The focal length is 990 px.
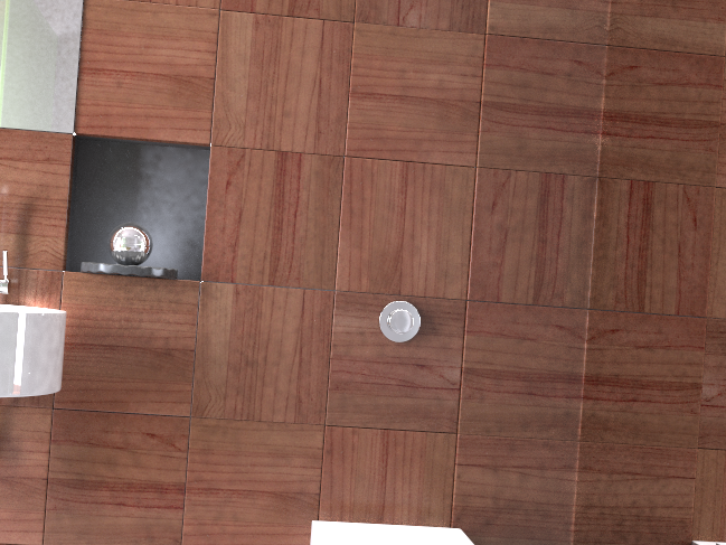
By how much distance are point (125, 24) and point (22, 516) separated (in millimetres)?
1161

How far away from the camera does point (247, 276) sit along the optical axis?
7.59 ft

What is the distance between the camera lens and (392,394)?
2.35 meters

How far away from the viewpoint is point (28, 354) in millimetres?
1919

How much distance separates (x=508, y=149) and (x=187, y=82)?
78 centimetres

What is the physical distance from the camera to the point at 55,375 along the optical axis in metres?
2.01

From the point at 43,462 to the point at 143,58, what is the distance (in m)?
0.96

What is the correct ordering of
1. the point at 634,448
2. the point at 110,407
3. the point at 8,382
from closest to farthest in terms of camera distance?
the point at 8,382 < the point at 634,448 < the point at 110,407

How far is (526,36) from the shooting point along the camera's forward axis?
2.40m

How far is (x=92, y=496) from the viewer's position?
2.26 m

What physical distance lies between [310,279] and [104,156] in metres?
0.59

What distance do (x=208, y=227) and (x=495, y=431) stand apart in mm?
832

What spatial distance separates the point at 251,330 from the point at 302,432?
10.6 inches

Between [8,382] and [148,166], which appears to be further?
[148,166]

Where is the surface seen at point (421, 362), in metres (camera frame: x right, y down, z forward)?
(0.14, 0.21, 2.36)

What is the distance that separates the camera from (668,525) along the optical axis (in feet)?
6.26

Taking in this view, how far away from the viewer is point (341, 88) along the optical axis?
235 centimetres

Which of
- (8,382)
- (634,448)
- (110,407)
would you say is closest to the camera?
(8,382)

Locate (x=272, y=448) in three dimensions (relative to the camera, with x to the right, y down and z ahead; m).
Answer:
(-0.21, 0.41, 2.31)

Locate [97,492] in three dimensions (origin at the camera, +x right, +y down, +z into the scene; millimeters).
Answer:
(-613, 510, 2260)

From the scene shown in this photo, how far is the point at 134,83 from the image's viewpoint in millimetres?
2286

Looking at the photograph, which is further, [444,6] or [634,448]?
[444,6]
